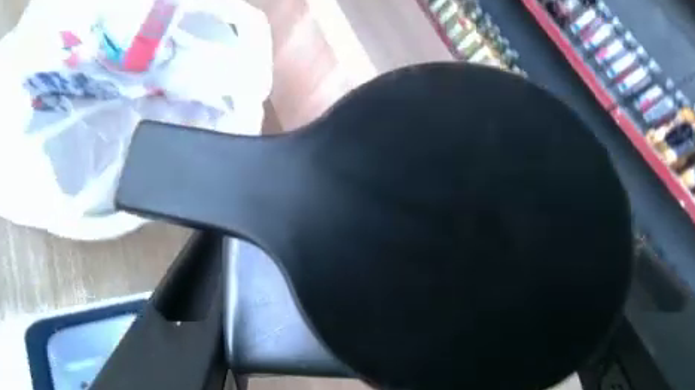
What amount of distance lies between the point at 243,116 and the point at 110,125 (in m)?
0.151

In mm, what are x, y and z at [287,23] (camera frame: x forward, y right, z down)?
(745, -90, -264)

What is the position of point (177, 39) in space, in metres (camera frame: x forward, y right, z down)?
(0.593, -0.206, -0.190)

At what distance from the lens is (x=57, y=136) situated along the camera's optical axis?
503mm

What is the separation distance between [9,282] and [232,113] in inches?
10.13

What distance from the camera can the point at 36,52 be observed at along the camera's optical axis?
499 mm

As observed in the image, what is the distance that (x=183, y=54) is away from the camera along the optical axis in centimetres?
61.1

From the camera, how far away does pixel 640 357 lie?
7.5 cm

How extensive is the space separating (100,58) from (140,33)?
64 mm

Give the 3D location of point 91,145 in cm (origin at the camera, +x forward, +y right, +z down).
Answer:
(52.0, -27.2, -5.3)

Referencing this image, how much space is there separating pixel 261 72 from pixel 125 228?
233 millimetres

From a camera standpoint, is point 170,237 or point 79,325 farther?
point 170,237

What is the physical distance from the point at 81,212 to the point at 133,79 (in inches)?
8.32

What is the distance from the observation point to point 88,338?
36.8cm

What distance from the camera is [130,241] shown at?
0.496 m

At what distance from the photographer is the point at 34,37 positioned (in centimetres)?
48.6

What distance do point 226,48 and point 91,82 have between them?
158 millimetres

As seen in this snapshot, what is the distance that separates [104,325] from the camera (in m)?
0.380

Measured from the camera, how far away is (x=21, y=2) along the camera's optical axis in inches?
22.37
